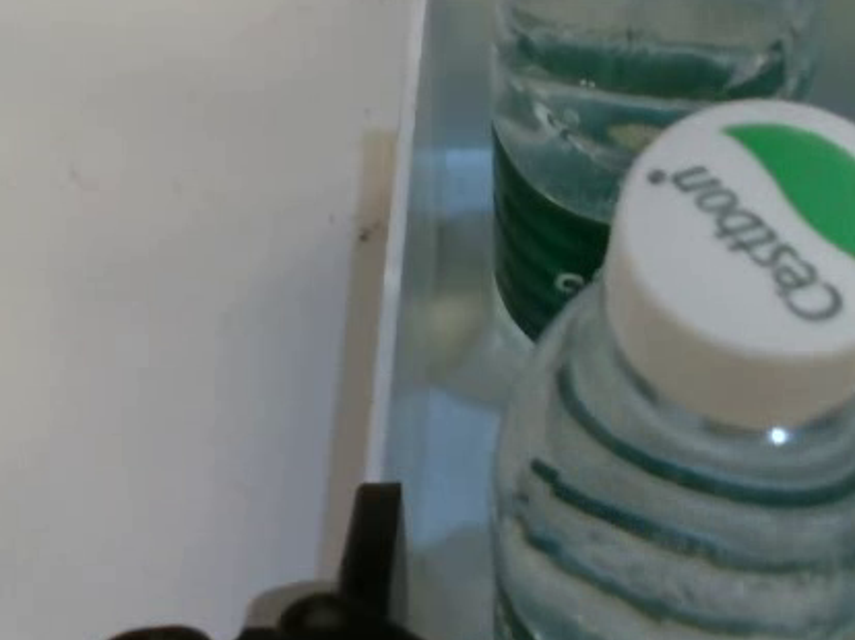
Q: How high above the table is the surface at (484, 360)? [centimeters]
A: 0.0
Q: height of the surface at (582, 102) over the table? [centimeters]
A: 12.5
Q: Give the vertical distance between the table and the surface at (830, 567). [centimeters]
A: 14.0
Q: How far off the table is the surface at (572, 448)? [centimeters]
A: 15.1
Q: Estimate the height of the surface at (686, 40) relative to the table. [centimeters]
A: 14.1
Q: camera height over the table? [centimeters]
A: 30.0
